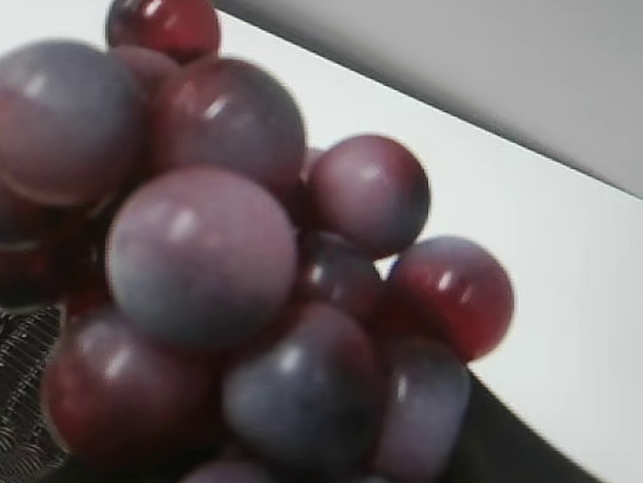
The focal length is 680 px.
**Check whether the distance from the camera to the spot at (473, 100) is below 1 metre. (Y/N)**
Y

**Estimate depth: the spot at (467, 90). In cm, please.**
around 46.5 centimetres

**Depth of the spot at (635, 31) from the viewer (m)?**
around 0.358 metres

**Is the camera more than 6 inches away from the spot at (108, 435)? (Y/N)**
N

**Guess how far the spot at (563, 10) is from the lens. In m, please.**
around 0.373 metres

